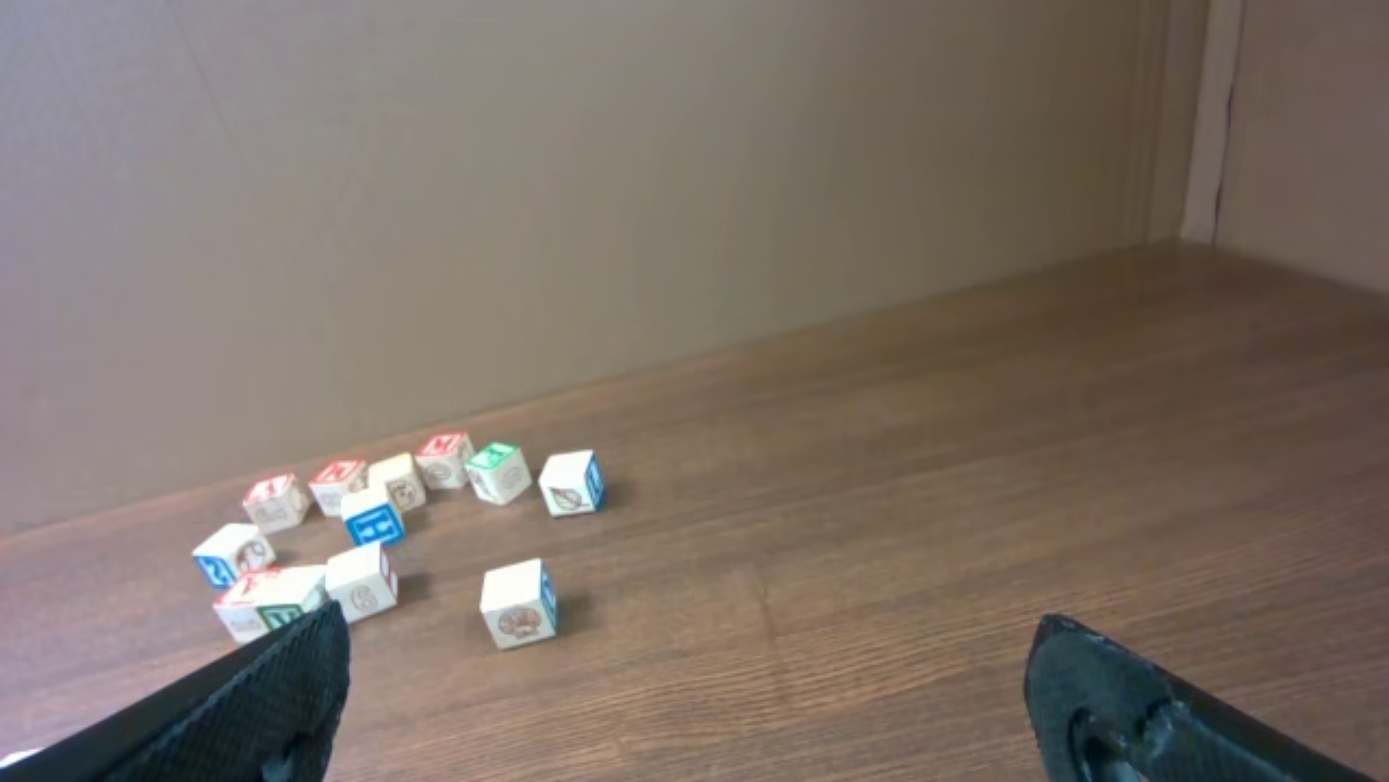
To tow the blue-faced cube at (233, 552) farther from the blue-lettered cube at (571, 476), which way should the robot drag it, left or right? left
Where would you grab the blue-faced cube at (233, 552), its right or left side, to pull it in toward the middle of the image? right
